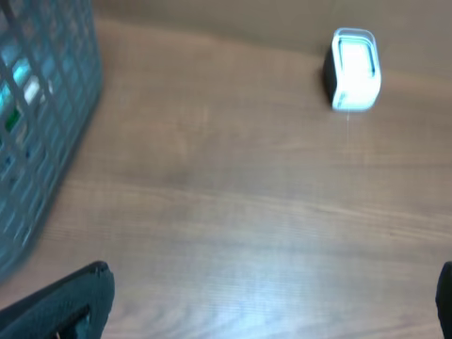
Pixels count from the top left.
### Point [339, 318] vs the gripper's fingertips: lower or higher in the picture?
Lower.

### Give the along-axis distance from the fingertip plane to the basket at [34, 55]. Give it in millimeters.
About 233 mm.

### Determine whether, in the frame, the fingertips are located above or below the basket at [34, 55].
Below.

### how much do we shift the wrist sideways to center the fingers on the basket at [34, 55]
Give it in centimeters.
22.3 cm left.

